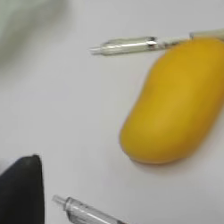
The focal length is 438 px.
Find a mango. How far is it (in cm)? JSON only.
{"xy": [180, 100], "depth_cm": 32.3}
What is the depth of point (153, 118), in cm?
32.4
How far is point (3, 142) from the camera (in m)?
0.373
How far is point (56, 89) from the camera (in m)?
0.397
